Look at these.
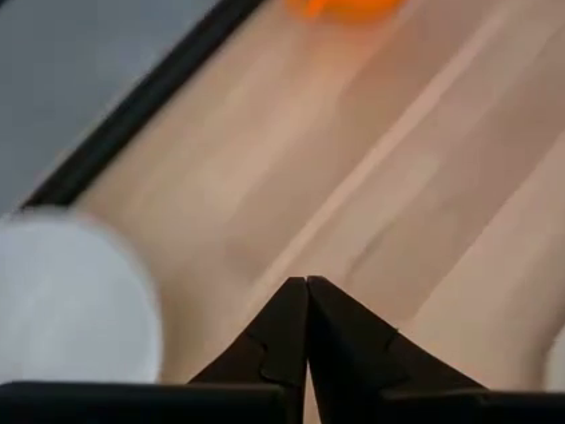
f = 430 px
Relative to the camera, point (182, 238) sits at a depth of 31 cm.
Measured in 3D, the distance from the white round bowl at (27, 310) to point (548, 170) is 36 cm.
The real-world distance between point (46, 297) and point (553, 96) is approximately 38 cm.
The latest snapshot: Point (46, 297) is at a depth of 26 cm.
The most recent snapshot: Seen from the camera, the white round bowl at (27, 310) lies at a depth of 26 cm.
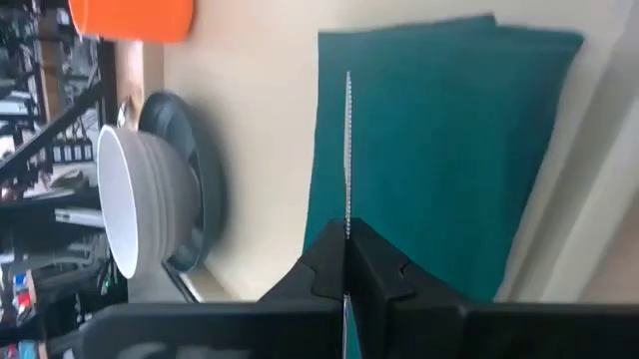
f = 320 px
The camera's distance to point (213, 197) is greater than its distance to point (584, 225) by 19 cm.
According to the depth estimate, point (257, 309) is 3 cm from the camera.
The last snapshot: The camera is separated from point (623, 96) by 9 cm.
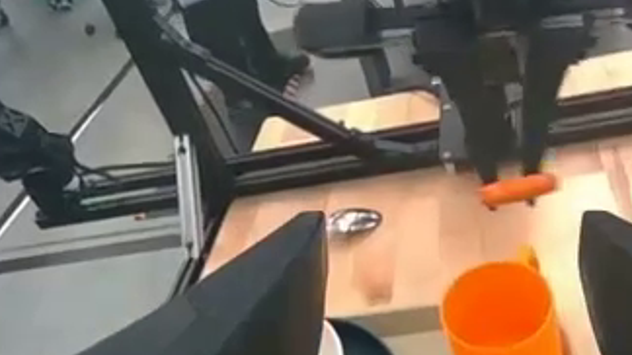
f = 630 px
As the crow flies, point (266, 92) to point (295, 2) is 143 cm.
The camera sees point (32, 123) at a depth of 89 cm.
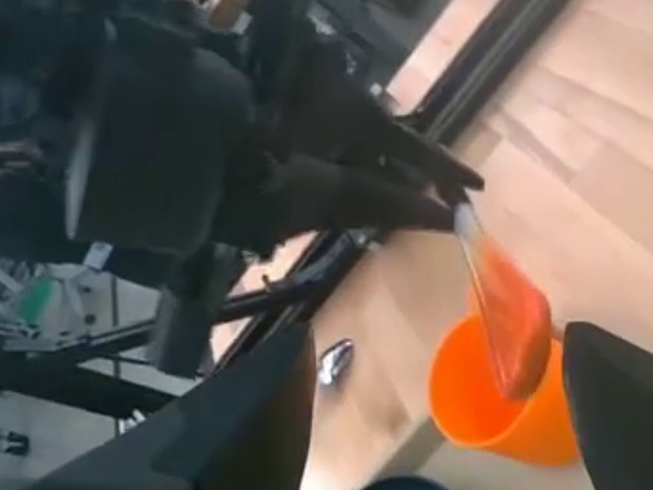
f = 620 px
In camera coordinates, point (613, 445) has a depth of 8 cm.
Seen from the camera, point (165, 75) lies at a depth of 15 cm.
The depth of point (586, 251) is 46 cm.
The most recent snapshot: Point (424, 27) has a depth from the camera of 252 cm.
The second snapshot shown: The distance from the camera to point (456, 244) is 14 cm.
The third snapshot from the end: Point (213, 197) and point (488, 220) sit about 23 cm from each other.
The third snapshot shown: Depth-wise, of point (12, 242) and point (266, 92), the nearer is point (266, 92).
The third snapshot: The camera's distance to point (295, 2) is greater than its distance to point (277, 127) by 116 cm.
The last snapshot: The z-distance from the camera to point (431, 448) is 50 cm.
